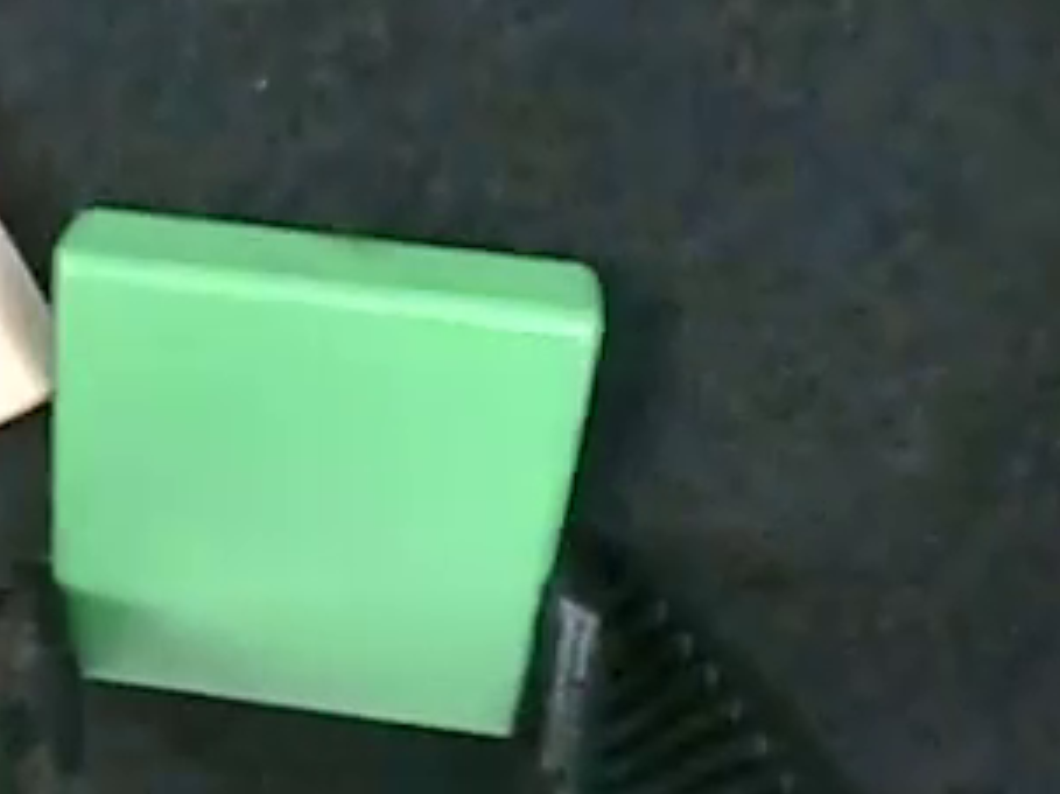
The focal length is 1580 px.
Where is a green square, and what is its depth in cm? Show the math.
Location: (313, 431)
Edges: (56, 444), (564, 502)
Span in pixels = sqrt((564 - 56)^2 + (502 - 444)^2) = 511 px
Real span: about 3.6 cm
Depth = focal length * real span / span in pixels = 1580 * 3.6 / 511 = 11.1 cm
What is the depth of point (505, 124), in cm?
10.7
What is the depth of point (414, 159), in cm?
10.8
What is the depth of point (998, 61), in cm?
10.3
